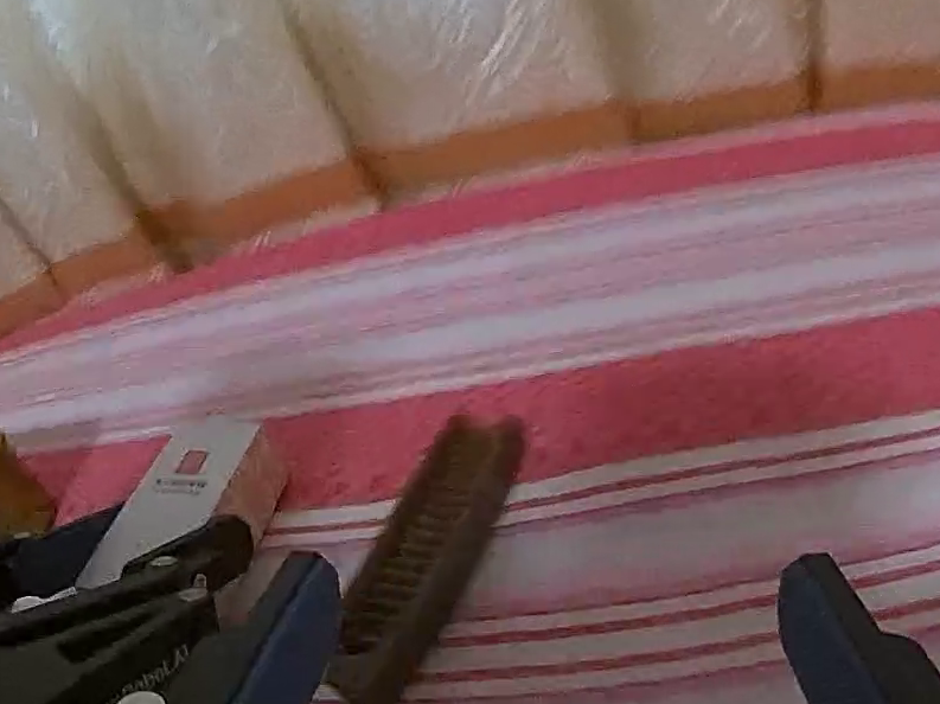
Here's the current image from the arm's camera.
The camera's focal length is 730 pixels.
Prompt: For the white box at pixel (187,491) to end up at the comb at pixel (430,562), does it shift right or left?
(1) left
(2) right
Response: 2

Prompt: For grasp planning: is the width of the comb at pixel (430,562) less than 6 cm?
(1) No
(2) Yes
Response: 2

